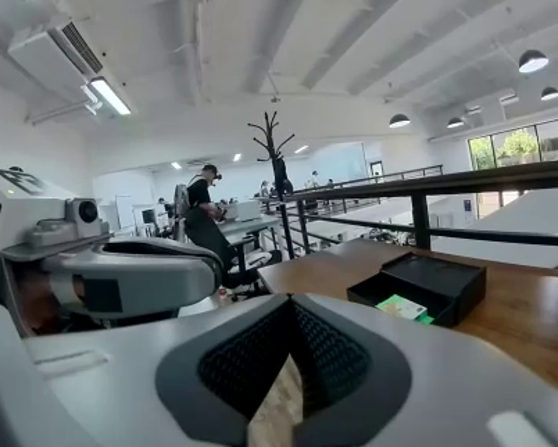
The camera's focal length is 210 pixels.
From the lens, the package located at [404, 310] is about 0.41 metres away.
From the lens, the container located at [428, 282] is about 0.43 metres away.
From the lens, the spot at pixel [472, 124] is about 4.08 metres away.
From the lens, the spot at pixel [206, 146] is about 4.36 metres away.
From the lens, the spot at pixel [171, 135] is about 4.12 metres away.
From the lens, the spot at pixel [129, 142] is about 3.93 metres away.
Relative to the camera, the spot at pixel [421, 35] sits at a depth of 2.54 metres.
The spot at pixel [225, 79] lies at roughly 3.65 metres from the camera.
